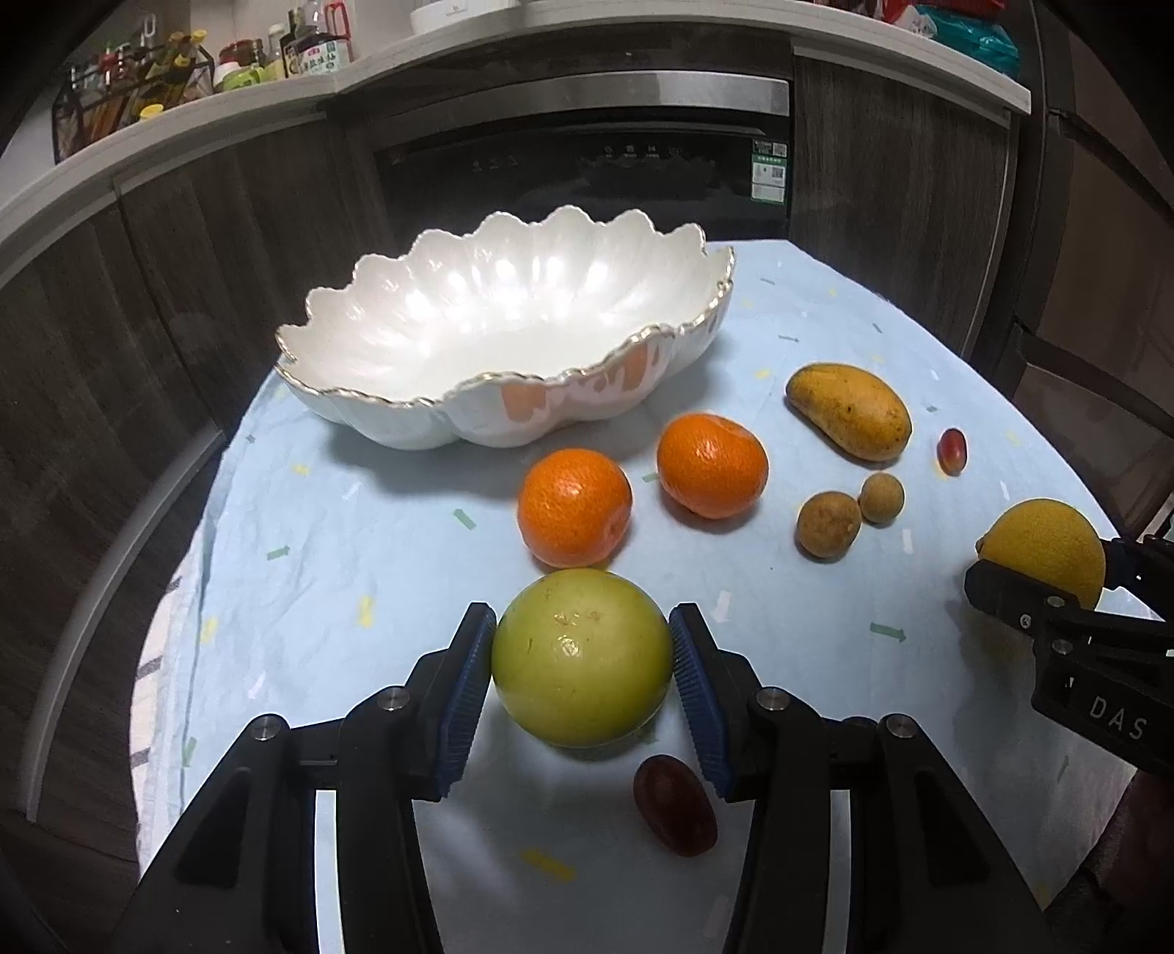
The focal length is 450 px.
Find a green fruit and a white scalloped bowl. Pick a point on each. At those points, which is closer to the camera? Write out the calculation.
Green fruit: at (580, 643), depth: about 9.4 cm
White scalloped bowl: at (495, 336), depth: about 30.4 cm
Comparison: 9.4 < 30.4
Closer to the camera: green fruit
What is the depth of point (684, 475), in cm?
16.5
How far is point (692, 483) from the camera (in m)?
0.16
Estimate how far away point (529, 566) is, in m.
0.18
